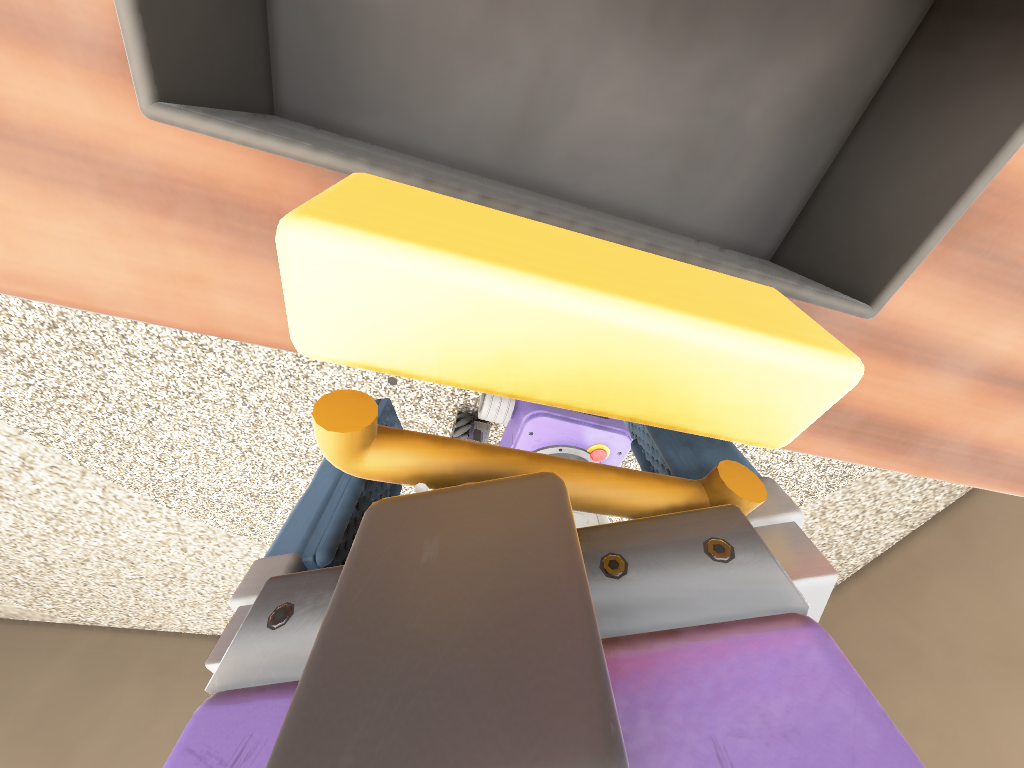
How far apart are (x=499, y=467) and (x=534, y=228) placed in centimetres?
4.6

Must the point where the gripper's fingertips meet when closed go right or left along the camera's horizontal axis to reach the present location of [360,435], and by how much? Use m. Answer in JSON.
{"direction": "left", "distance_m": 0.022}

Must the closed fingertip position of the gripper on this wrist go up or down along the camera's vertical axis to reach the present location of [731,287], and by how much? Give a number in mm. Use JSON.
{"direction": "up", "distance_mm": 28}

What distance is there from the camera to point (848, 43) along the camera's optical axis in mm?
115

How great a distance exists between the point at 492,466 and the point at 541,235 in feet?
0.145

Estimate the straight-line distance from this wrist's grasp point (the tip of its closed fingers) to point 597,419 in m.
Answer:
0.578

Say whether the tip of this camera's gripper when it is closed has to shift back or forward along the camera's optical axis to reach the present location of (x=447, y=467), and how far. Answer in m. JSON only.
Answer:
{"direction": "back", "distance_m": 0.093}

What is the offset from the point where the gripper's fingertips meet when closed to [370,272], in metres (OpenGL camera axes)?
(-0.018, 0.024, 0.107)

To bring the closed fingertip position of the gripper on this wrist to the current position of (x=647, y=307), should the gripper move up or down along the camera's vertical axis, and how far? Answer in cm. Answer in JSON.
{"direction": "up", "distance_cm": 2.0}

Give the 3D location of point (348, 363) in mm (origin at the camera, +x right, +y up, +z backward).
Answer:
(-28, 4, -62)

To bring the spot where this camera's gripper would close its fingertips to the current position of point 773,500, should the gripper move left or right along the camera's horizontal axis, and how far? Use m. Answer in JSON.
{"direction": "right", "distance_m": 0.057}

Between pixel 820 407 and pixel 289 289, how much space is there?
9.3cm

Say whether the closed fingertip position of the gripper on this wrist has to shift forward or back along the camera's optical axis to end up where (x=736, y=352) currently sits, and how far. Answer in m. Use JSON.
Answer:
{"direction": "back", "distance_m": 0.098}

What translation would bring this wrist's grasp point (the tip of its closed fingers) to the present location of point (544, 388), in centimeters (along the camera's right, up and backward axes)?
(0.8, 0.8, 9.3)

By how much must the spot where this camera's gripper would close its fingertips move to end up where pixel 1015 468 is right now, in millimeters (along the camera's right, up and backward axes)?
(324, -46, -75)

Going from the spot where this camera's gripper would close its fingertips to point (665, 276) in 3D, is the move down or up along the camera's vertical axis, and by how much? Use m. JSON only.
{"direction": "up", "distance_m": 0.029}

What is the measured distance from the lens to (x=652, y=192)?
0.137 metres

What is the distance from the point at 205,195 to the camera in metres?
0.137

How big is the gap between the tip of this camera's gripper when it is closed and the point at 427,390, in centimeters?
98.5

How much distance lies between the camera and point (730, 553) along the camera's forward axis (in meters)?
0.061
